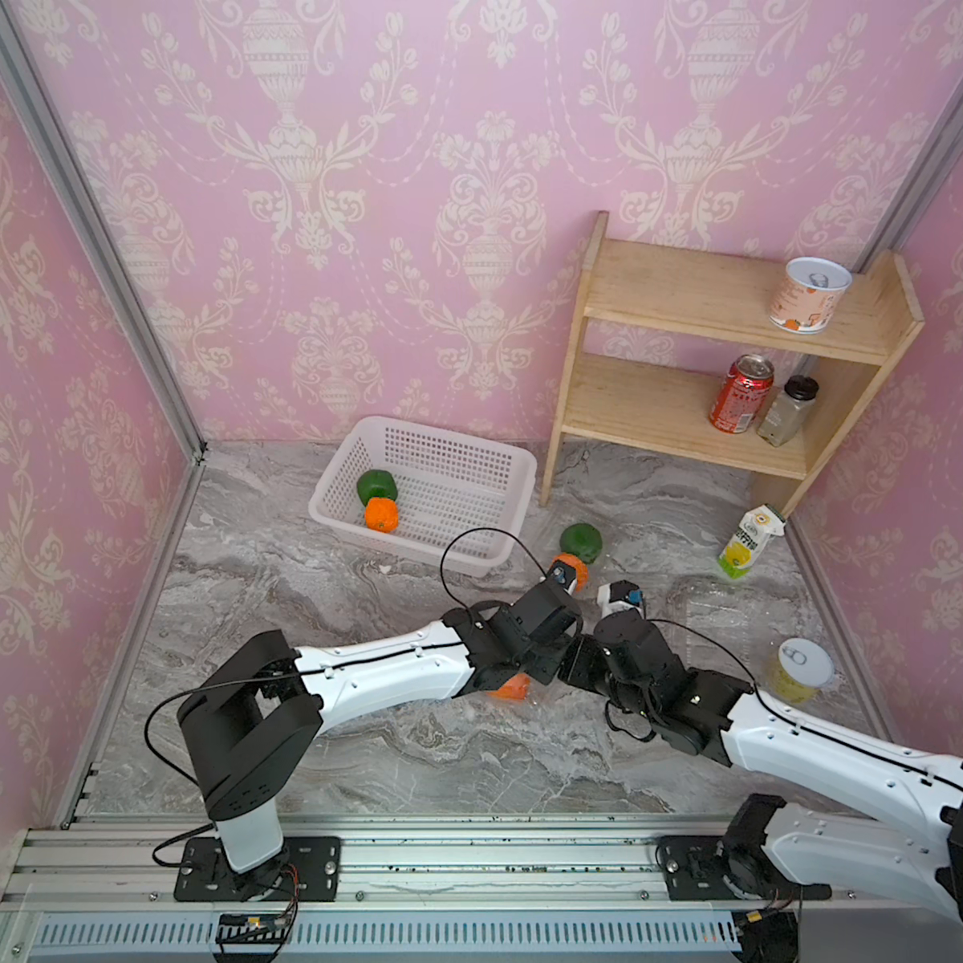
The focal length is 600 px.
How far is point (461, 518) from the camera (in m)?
1.105
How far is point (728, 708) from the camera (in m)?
0.583
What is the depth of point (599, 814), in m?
0.812
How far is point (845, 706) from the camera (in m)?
0.889
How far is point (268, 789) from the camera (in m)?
0.476
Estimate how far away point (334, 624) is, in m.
0.975
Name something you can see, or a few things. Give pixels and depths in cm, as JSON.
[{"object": "lemon drink carton", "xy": [741, 548], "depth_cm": 97.4}]
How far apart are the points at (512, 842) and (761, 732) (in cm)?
39.1
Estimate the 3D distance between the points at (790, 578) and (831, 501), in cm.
16.9
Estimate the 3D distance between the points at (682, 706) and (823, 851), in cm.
18.2
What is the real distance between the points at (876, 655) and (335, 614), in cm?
87.9
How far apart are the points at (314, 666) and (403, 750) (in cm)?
42.6
